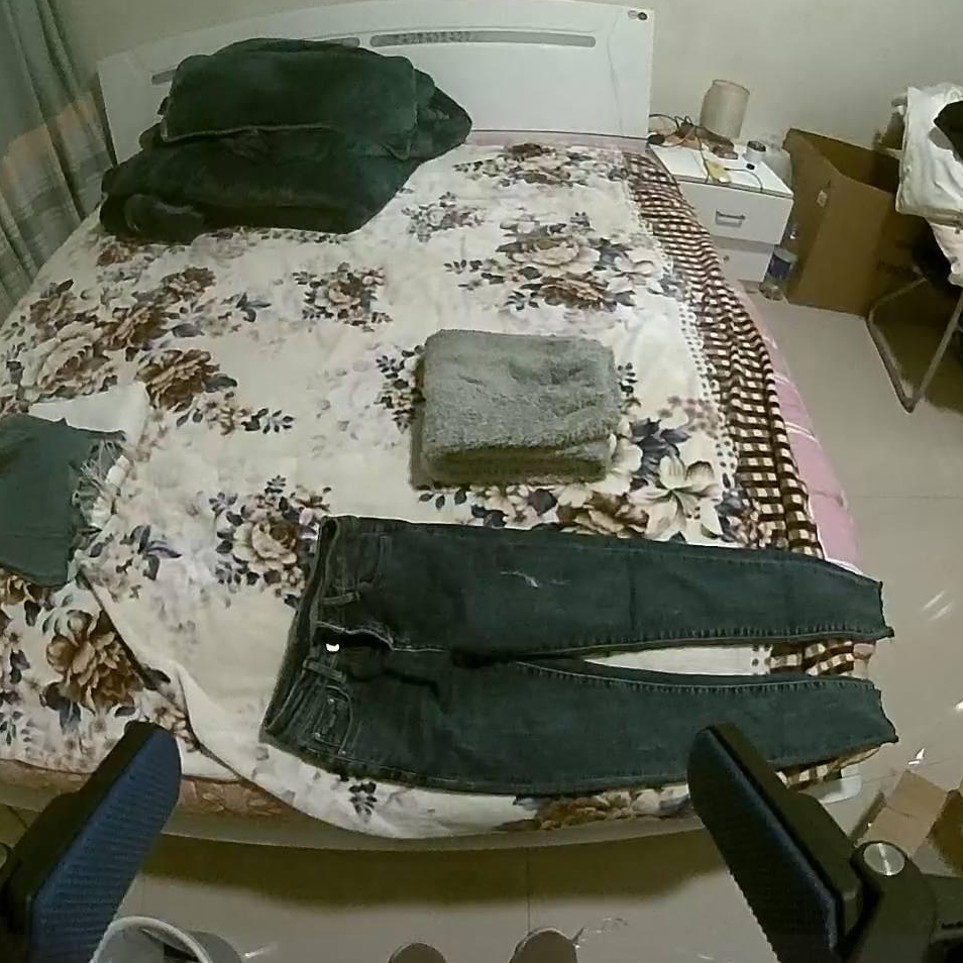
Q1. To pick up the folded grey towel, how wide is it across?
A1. Roughly 0.315 m.

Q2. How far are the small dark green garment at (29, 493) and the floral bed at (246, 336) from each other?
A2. Roughly 0.526 m.

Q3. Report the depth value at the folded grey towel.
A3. Close to 0.920 m.

